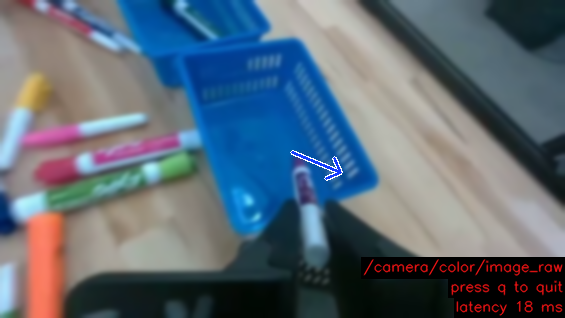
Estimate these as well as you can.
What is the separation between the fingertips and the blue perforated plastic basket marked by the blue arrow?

0.145 m.

